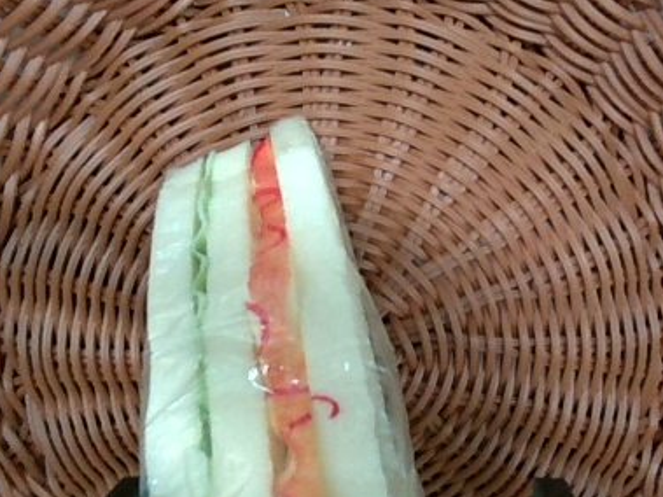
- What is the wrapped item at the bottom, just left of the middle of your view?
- It's a sandwich in clear plastic wrap.
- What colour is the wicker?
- Brown
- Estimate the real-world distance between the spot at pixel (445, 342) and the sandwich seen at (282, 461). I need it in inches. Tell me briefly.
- ~3.3 inches
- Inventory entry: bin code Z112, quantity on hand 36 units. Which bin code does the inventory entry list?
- Z112
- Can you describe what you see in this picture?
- A plastic-wrapped sandwich on white bread, with green and reddish-orange fillings, is lying in a woven wicker basket.
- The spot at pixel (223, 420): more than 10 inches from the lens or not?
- No.
